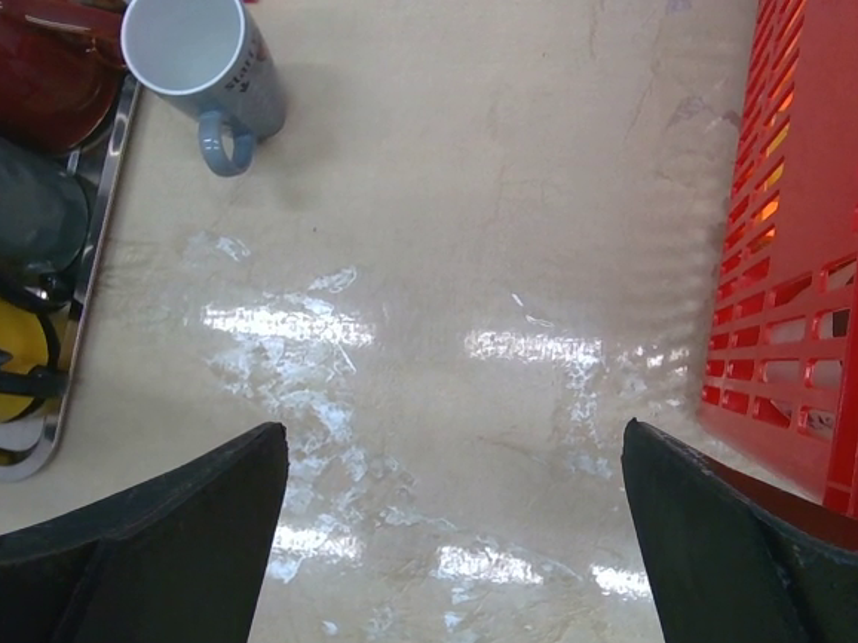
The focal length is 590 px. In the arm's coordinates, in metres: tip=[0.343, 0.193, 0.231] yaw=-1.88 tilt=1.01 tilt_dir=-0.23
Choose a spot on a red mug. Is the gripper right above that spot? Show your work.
Red mug: at (46, 55)
Where the gripper would land: (499, 437)
Offset right in the picture ~ -0.272 m
Offset up in the picture ~ 0.230 m
Picture right, in the arm's axes = (cos(yaw), sin(yaw)) = (cos(-1.88), sin(-1.88)) = (-0.304, -0.953)
Picture up, in the arm's axes = (-sin(yaw), cos(yaw)) = (0.953, -0.304)
Move = offset right * picture right + offset up * picture up = -0.272 * (-0.304, -0.953) + 0.230 * (0.953, -0.304) = (0.302, 0.189) m
New position = tip + move = (0.343, 0.193) + (0.302, 0.189) = (0.645, 0.382) m
Length of the move = sqrt(0.302**2 + 0.189**2) = 0.356 m
Lined up (within 0.02 m)? 0.356 >= 0.02, so no
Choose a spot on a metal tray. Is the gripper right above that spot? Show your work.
Metal tray: at (20, 446)
Where the gripper would land: (499, 437)
Offset right in the picture ~ -0.325 m
Offset up in the picture ~ -0.008 m
Picture right, in the arm's axes = (cos(yaw), sin(yaw)) = (cos(-1.88), sin(-1.88)) = (-0.304, -0.953)
Picture up, in the arm's axes = (-sin(yaw), cos(yaw)) = (0.953, -0.304)
Move = offset right * picture right + offset up * picture up = -0.325 * (-0.304, -0.953) + (-0.008) * (0.953, -0.304) = (0.091, 0.312) m
New position = tip + move = (0.343, 0.193) + (0.091, 0.312) = (0.434, 0.505) m
Length of the move = sqrt(0.091**2 + 0.312**2) = 0.325 m
Lined up (within 0.02 m)? 0.325 >= 0.02, so no
